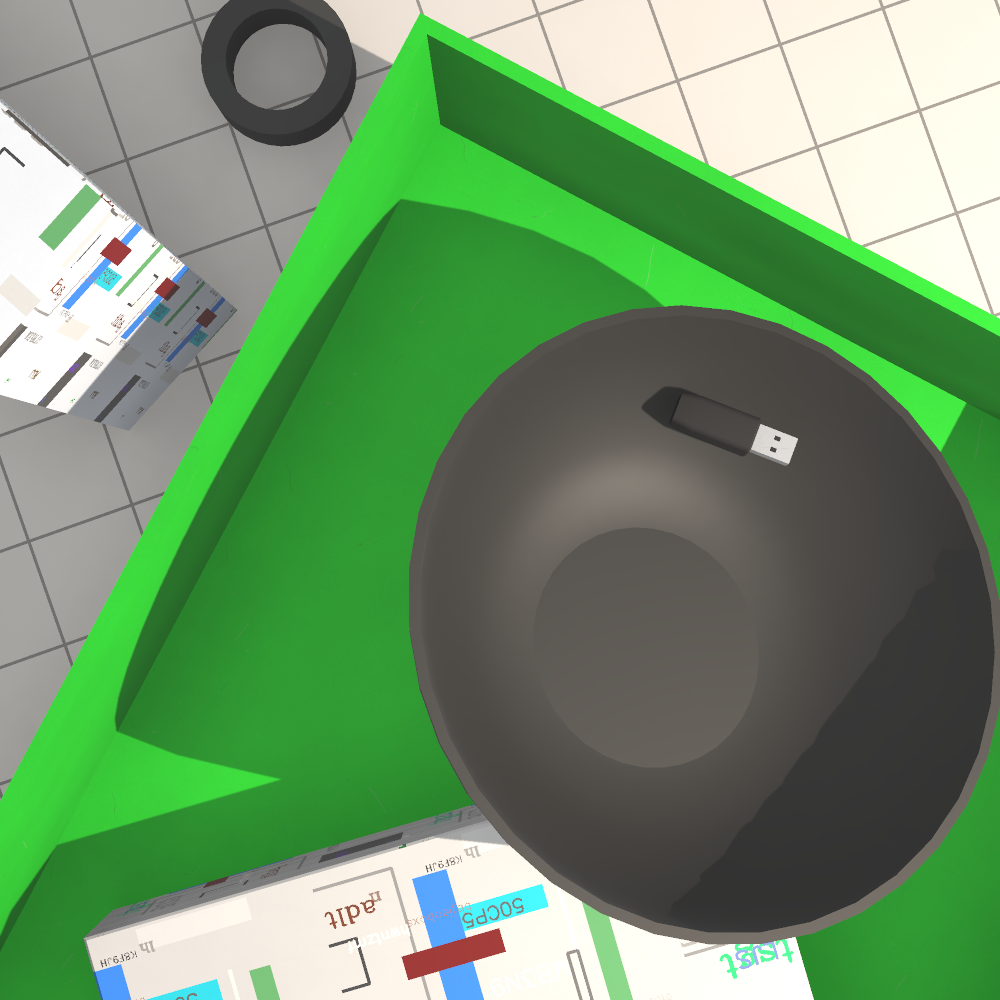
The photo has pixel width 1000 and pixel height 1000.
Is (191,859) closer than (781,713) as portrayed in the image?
No

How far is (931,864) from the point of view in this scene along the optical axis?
2.107ft

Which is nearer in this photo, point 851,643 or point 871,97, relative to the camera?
point 851,643

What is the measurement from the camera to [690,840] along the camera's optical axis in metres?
0.572

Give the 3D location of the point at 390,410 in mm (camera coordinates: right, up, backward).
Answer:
(-35, 29, -645)

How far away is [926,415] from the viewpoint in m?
0.645

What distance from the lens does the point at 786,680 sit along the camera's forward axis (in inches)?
23.71

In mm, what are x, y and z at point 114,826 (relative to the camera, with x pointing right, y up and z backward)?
(-123, -104, -643)

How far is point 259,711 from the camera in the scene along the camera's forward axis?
643mm

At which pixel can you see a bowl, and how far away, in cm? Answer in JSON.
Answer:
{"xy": [705, 628], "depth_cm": 60.0}

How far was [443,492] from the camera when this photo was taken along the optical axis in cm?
54.2

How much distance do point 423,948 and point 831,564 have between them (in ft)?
0.548

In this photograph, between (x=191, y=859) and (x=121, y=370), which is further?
(x=191, y=859)

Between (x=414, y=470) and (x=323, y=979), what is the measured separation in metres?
0.161

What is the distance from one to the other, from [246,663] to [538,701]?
0.374 ft

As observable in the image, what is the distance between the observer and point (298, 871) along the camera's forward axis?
605 mm

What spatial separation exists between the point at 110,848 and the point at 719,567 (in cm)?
21.4

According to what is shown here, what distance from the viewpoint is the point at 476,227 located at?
2.120ft
